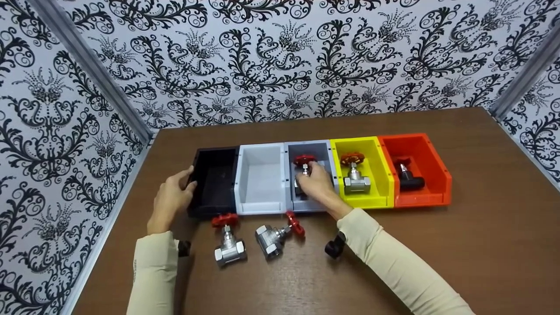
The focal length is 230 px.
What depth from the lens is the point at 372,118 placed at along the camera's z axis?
0.781m

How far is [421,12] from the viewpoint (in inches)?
20.34

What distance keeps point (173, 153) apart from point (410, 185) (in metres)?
0.705

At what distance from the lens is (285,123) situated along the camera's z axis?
800 millimetres

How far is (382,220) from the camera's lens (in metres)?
0.560

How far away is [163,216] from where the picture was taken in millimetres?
449

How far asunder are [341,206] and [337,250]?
0.083m

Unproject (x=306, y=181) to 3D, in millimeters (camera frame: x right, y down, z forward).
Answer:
(61, 56, 497)

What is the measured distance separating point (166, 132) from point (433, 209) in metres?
0.837

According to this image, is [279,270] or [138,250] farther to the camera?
[279,270]

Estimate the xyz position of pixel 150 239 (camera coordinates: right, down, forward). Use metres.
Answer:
(-0.237, 0.154, 0.421)

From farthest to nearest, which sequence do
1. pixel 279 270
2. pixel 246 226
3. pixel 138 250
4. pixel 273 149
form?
1. pixel 273 149
2. pixel 246 226
3. pixel 279 270
4. pixel 138 250

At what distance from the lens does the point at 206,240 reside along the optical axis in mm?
541

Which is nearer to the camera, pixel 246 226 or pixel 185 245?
pixel 185 245

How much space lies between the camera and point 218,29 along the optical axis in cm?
54.7

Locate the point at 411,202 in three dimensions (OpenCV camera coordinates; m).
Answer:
(0.301, 0.107, 0.519)

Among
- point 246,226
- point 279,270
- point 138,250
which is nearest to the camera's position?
point 138,250

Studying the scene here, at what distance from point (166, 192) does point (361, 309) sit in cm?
44.6

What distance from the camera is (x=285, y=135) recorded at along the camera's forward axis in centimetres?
80.0

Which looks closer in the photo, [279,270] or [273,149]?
[279,270]

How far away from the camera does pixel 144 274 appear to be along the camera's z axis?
396mm

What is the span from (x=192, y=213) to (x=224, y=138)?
31.6cm

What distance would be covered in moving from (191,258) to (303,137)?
496mm
